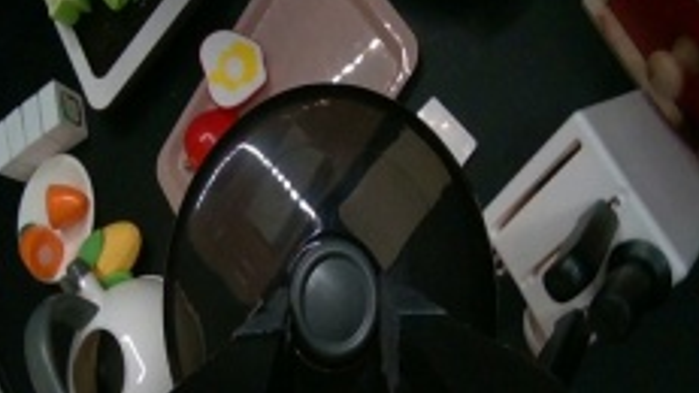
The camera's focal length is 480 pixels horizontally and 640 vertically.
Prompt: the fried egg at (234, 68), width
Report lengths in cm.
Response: 5 cm

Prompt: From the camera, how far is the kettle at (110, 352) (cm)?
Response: 38 cm

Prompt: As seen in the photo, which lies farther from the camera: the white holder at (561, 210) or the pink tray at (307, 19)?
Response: the pink tray

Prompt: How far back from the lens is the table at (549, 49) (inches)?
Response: 13 in

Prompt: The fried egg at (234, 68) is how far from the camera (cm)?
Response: 40 cm

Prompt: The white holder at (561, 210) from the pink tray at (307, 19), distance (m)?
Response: 0.26 m

